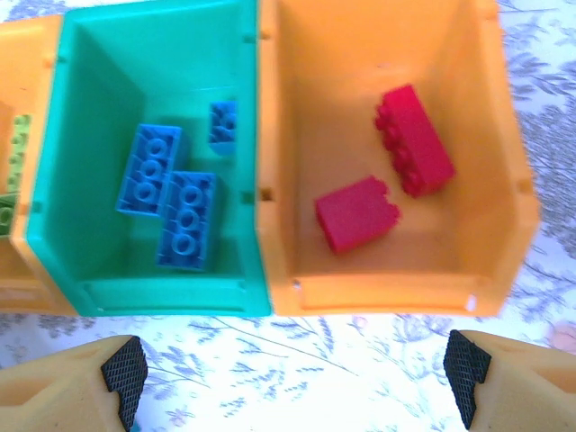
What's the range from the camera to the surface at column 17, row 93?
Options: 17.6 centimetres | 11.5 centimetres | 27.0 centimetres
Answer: 27.0 centimetres
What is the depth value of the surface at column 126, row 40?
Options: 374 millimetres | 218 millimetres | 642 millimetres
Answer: 218 millimetres
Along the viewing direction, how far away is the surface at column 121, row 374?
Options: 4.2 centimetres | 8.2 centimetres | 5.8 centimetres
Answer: 8.2 centimetres
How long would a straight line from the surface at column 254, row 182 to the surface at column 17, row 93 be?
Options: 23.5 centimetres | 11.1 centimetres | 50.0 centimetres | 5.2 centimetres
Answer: 23.5 centimetres
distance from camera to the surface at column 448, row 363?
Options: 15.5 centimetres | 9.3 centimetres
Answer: 9.3 centimetres
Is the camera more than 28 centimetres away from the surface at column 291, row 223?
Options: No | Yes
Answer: No
